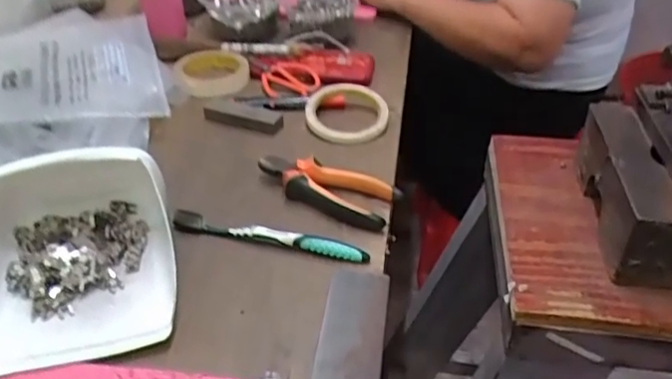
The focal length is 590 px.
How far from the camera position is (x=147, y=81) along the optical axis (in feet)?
2.382

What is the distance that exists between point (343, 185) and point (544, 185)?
0.795 ft

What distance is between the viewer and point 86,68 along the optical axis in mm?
739

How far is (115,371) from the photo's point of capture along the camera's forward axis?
0.423m

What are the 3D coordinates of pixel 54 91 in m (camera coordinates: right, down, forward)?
(-0.333, -0.116, 0.701)

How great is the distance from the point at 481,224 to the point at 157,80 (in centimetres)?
46.6

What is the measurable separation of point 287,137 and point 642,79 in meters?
1.797

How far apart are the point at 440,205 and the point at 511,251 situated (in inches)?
41.29

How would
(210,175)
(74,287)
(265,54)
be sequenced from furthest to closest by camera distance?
1. (265,54)
2. (210,175)
3. (74,287)

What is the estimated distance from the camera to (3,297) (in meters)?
0.472

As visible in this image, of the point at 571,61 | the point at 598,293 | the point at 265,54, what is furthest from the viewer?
the point at 571,61

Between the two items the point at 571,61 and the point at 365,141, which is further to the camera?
the point at 571,61

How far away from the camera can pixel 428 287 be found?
0.946 m

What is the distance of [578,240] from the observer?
59.9 centimetres

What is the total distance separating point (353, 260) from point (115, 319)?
0.661 ft

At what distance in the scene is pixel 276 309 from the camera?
0.489 m

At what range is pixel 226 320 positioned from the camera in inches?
18.80

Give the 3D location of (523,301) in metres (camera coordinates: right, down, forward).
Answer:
(0.170, 0.102, 0.537)

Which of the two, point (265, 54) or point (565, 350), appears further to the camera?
point (265, 54)

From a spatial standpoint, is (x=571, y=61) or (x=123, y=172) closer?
(x=123, y=172)

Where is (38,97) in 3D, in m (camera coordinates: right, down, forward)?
(-0.349, -0.108, 0.696)

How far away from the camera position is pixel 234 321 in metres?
0.478

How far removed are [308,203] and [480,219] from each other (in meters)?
0.317
